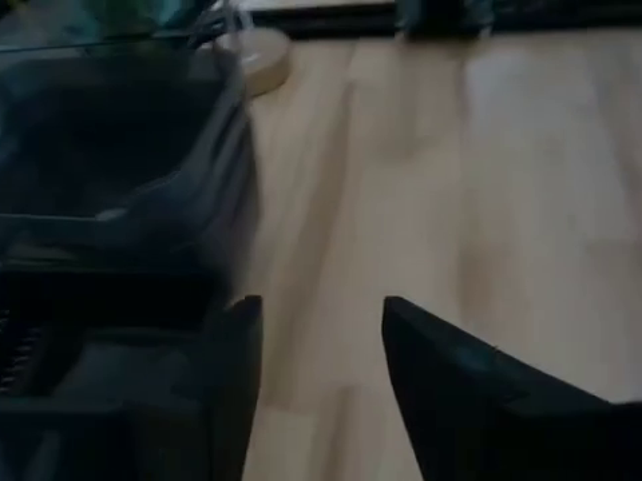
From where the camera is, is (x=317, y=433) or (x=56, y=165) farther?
(x=56, y=165)

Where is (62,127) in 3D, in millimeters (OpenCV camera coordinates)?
(-241, -106, 386)

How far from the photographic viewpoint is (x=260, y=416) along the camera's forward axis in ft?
0.958

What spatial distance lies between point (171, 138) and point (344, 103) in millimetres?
238

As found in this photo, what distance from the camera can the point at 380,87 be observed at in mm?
545

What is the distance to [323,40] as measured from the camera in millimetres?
659

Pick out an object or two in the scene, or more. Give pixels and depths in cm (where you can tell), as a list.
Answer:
- grey basket (102, 161): 40.2 cm
- black mesh basket (35, 368)

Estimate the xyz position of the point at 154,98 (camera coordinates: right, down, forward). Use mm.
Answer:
(-140, -120, 355)

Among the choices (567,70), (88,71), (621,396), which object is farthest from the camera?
(567,70)

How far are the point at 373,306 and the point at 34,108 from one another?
34.5cm

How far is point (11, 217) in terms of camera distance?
10.19 inches

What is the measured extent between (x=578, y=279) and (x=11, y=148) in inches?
18.70

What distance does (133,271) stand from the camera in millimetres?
273

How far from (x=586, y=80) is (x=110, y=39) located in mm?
497

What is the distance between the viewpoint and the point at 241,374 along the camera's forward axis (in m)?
0.077

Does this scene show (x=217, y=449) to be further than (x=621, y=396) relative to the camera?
No

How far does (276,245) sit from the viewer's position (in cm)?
39.0

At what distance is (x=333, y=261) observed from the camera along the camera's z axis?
1.220 feet
